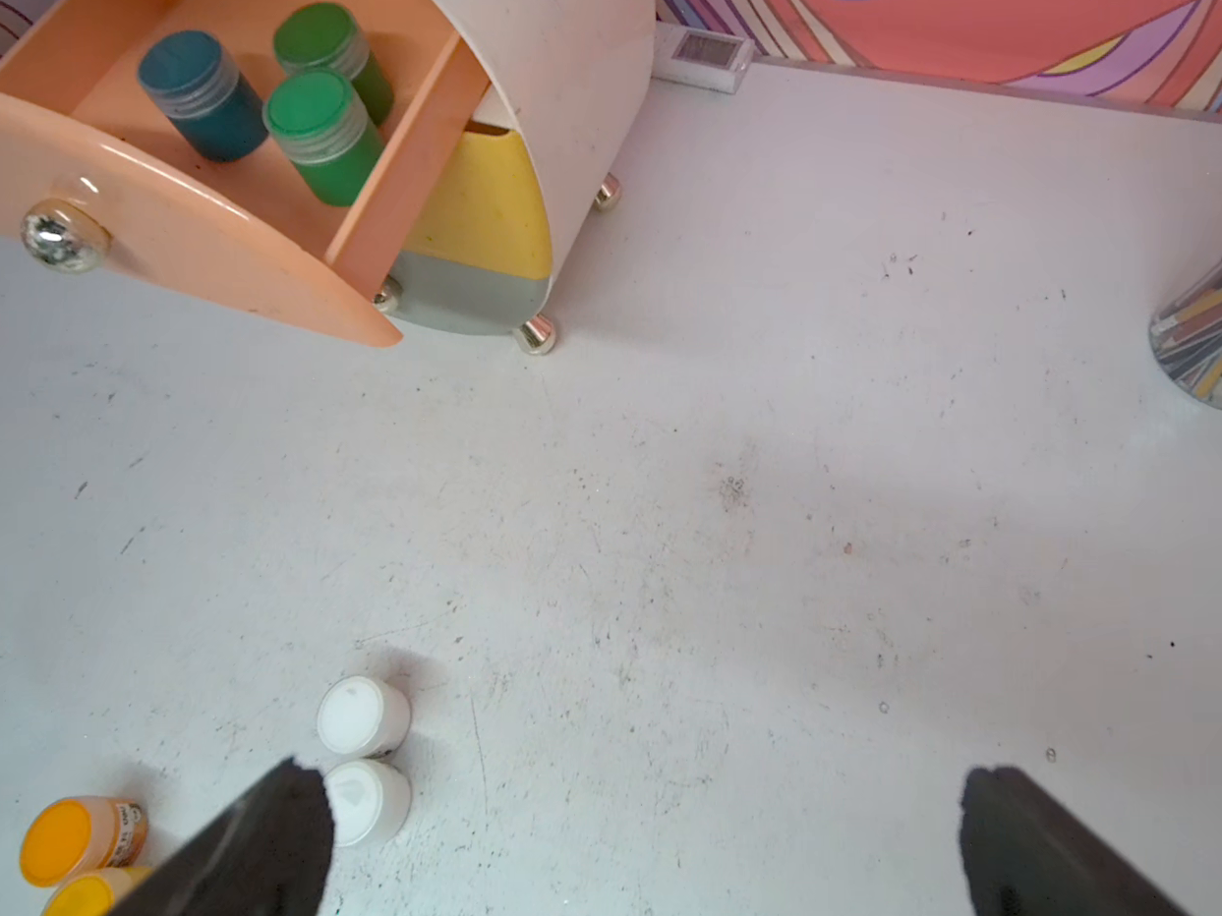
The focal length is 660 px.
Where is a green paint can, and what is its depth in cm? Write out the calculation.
Pixel: (319, 122)
Edges: (291, 162), (366, 107)
Size in pixels = sqrt((366 - 291)^2 + (162 - 107)^2) = 93 px
Physical size ≈ 3.4 cm
Depth = focal length * physical size / size in pixels = 660 * 3.4 / 93 = 24.1 cm
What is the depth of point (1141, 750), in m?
0.316
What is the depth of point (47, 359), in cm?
46.7
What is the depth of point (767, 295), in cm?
45.2
